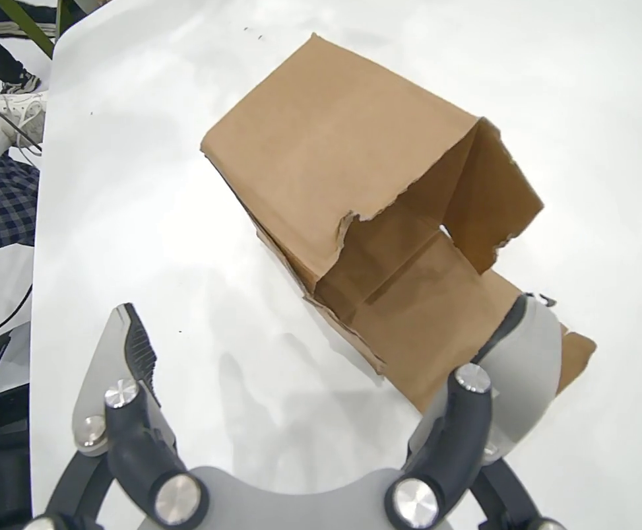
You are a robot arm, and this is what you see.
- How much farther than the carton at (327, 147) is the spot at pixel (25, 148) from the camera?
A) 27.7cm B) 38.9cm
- B) 38.9cm
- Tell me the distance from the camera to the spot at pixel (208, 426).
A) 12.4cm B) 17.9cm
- B) 17.9cm
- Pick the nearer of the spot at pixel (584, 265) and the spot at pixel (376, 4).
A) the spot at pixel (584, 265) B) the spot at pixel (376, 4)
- A) the spot at pixel (584, 265)
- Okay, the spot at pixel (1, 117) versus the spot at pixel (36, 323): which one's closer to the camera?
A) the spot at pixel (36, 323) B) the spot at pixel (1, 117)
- A) the spot at pixel (36, 323)
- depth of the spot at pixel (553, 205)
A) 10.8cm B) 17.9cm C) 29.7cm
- B) 17.9cm
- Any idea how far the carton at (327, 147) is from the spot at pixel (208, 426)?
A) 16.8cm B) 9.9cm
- A) 16.8cm
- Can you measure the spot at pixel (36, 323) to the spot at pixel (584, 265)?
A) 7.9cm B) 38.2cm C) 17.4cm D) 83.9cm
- B) 38.2cm
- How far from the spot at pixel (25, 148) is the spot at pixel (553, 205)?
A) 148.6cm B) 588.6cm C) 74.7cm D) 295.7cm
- C) 74.7cm
